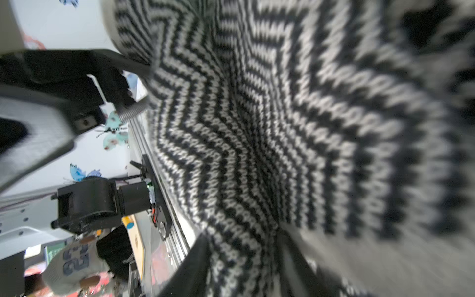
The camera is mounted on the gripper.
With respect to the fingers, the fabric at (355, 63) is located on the right.
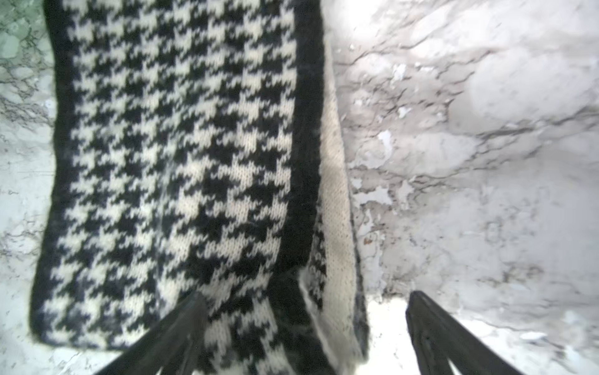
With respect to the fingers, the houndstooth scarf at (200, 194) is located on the left.
